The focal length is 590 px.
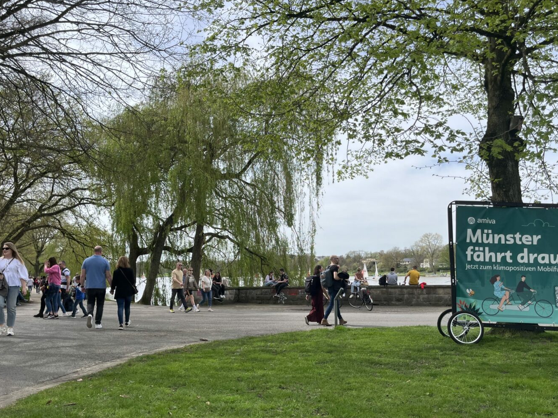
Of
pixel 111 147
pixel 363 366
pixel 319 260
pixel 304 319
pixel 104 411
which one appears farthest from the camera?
pixel 319 260

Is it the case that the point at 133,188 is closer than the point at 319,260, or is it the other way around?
the point at 133,188

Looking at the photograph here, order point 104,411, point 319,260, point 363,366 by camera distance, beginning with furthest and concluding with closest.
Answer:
point 319,260
point 363,366
point 104,411

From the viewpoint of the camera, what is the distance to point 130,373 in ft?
23.9

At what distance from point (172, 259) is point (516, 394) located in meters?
22.2

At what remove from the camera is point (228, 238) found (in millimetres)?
26730

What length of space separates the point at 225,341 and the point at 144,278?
18.2m

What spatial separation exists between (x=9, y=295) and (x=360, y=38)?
340 inches

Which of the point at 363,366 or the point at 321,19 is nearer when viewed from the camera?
the point at 363,366

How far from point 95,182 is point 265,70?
1348cm

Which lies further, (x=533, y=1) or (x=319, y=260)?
(x=319, y=260)

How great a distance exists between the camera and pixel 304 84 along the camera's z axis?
13498mm

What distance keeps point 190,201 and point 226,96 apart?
11.2m

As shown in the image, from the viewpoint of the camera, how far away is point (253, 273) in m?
26.9

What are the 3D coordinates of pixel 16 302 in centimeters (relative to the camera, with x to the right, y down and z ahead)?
(-527, 187, 1177)

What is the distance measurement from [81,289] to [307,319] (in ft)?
26.5

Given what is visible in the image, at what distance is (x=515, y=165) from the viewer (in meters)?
11.5

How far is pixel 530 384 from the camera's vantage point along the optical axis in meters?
6.67

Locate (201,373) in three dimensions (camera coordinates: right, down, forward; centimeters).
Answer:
(-95, 204, 724)

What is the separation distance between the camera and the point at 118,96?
32.7 feet

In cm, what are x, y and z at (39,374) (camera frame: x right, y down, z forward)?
(-308, 214, 754)

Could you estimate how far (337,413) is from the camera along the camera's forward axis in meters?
5.41

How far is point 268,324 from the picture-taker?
48.9 feet
